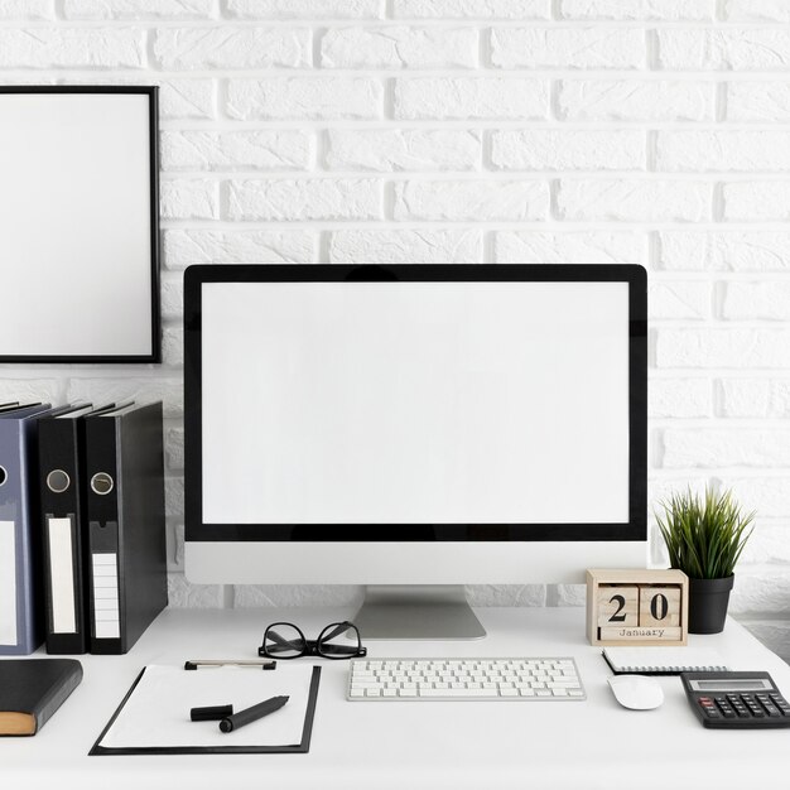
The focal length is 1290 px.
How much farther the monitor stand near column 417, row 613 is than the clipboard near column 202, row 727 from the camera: 1.2 feet.
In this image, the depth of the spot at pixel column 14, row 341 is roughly 6.4 feet.
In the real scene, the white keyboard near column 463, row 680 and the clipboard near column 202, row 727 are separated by 1.0 feet, point to point.
